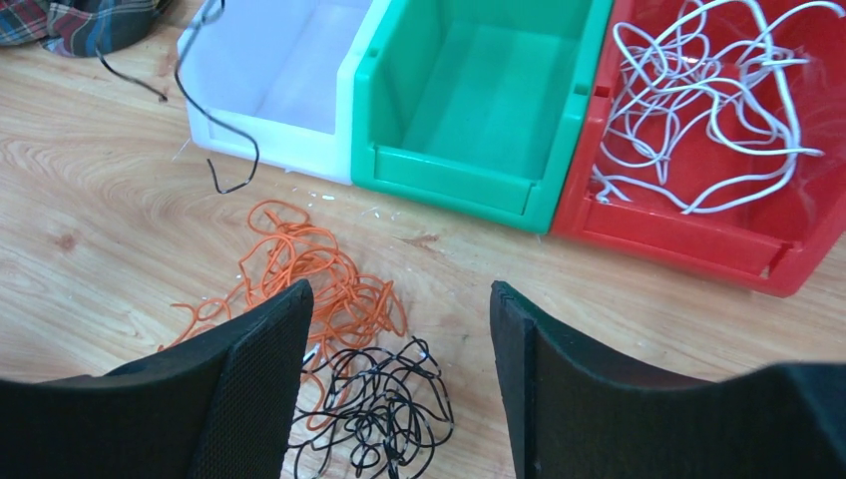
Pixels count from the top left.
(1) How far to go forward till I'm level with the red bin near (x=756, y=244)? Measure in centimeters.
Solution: About 4.8 centimetres.
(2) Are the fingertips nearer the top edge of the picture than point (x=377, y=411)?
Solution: Yes.
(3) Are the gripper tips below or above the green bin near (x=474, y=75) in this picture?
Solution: Below.
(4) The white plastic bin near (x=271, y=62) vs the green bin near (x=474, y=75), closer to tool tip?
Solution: The green bin.
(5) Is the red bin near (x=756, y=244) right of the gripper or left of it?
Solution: Right.
